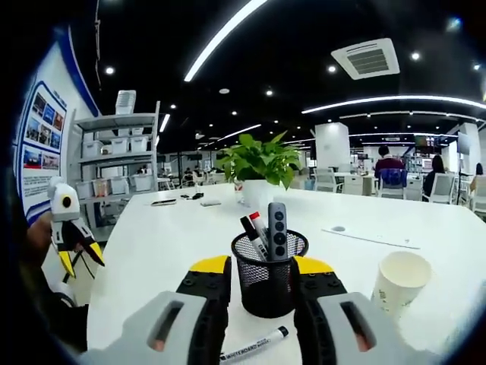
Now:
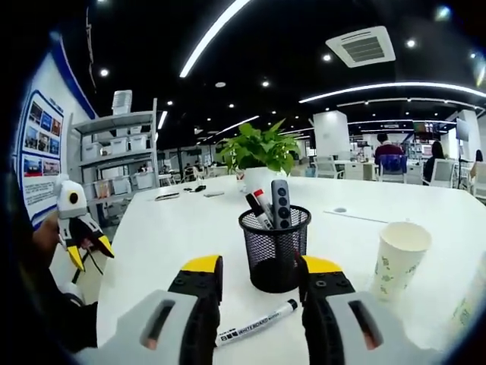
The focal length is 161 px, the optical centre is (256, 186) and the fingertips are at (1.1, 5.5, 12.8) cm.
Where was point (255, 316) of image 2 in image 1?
[244, 341]
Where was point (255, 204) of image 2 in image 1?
[250, 227]
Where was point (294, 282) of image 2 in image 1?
[287, 307]
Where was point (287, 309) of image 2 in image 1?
[277, 336]
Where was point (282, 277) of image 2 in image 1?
[276, 301]
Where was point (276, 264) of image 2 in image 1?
[269, 288]
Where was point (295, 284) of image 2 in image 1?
[289, 308]
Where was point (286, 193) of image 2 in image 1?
[284, 217]
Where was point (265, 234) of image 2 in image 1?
[258, 264]
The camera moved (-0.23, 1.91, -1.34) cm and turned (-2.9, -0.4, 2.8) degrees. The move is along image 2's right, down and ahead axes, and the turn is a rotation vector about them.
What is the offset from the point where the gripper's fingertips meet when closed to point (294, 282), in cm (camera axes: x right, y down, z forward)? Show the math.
Match in image 1: (287, 307)
Lens distortion: too large to triangulate
Depth by eye ≈ 17.6 cm
Right of the camera ≈ 4.9 cm
Down from the camera ≈ 12.4 cm
Offset = (right, down, depth) - fingertips = (4.9, 12.4, 17.6) - (1.1, 5.5, 12.8) = (3.8, 6.9, 4.8) cm
Would closing now pinch that exact spot? no
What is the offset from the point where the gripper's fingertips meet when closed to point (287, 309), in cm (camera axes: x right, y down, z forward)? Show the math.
Match in image 1: (277, 336)
Lens distortion: too large to triangulate
Depth by eye ≈ 13.6 cm
Right of the camera ≈ 3.4 cm
Down from the camera ≈ 13.7 cm
Offset = (right, down, depth) - fingertips = (3.4, 13.7, 13.6) - (1.1, 5.5, 12.8) = (2.3, 8.2, 0.8) cm
Would closing now pinch that exact spot? no
